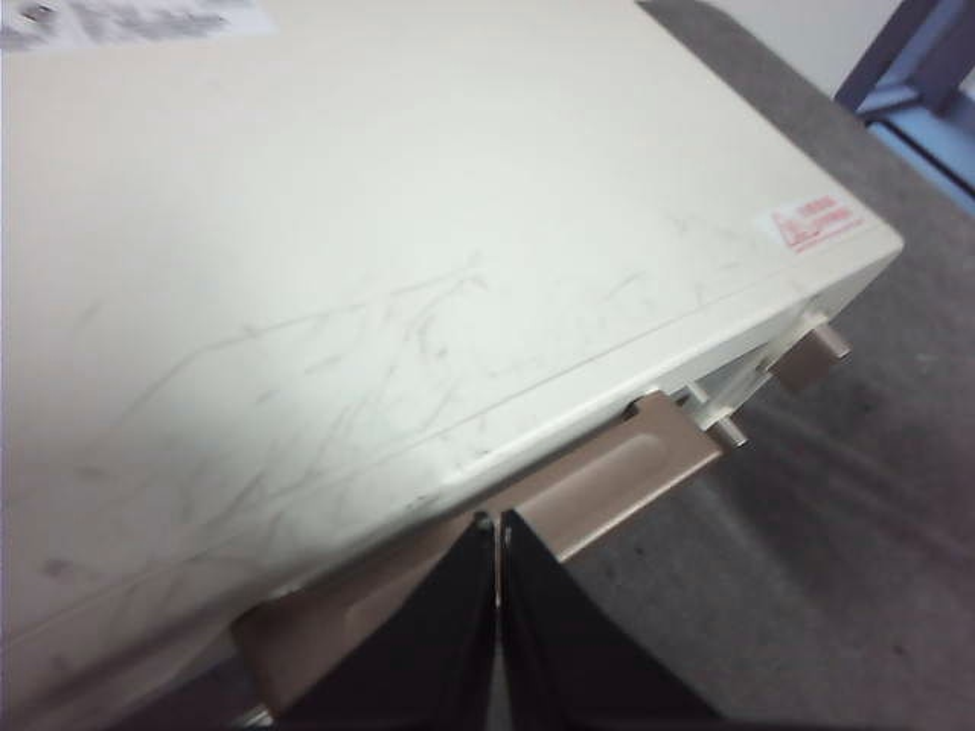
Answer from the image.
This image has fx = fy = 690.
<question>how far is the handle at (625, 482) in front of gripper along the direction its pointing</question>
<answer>about 5.7 centimeters</answer>
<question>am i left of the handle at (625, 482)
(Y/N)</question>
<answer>Y</answer>
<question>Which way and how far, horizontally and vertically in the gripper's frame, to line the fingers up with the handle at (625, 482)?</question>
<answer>right 3.3 centimeters, down 2.3 centimeters</answer>
